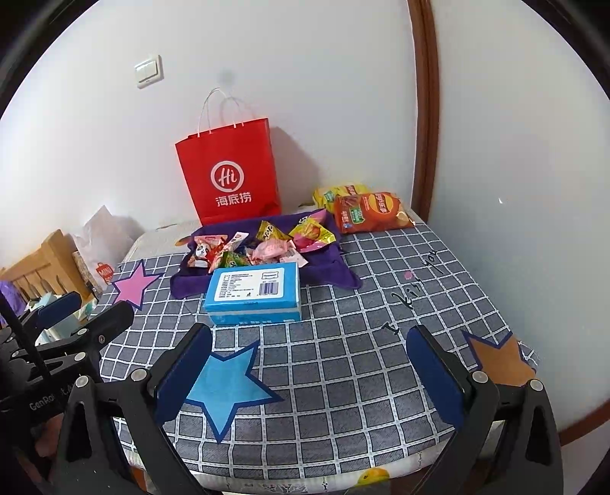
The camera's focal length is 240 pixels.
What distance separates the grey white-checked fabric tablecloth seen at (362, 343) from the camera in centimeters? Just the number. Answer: 33.5
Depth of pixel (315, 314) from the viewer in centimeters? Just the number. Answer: 38.6
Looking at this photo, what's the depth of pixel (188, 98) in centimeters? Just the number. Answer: 46.6
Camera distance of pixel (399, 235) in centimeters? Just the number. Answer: 53.8
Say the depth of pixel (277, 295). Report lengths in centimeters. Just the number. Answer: 35.1
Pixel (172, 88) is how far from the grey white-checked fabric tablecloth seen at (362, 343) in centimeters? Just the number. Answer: 76.4
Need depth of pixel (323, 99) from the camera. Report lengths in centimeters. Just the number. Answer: 53.8
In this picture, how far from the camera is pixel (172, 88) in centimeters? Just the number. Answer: 43.4
